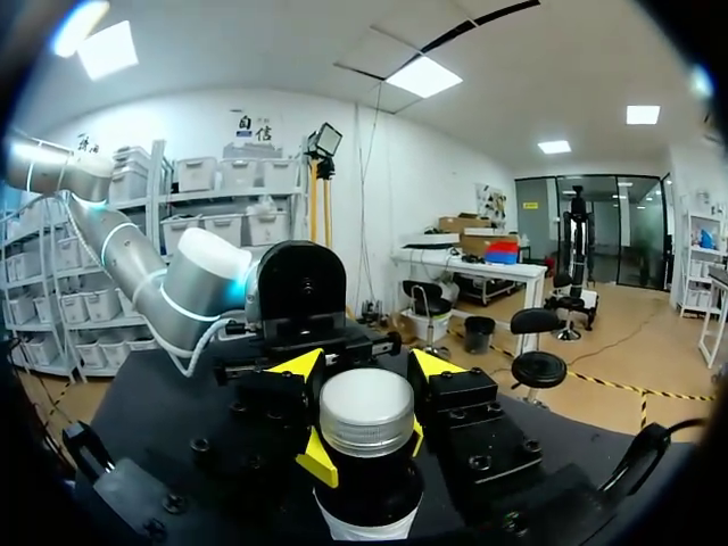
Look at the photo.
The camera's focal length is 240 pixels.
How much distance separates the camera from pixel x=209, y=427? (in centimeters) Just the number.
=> 23.9
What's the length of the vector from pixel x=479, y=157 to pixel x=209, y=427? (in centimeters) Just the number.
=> 474.1
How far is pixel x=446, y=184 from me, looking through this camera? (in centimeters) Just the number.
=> 325.6
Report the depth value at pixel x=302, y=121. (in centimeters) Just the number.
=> 207.8
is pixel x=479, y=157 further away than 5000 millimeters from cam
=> No
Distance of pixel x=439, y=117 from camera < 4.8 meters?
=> Yes
